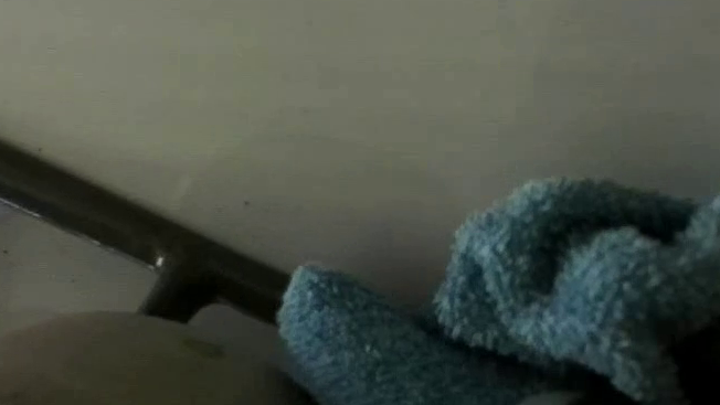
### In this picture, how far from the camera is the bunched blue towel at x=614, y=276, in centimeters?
approximately 13.1 cm

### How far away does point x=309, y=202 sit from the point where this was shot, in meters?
approximately 0.218 m

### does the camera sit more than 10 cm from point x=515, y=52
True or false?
true

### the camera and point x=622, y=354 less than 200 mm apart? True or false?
true

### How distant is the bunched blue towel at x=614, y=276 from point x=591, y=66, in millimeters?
approximately 66 mm

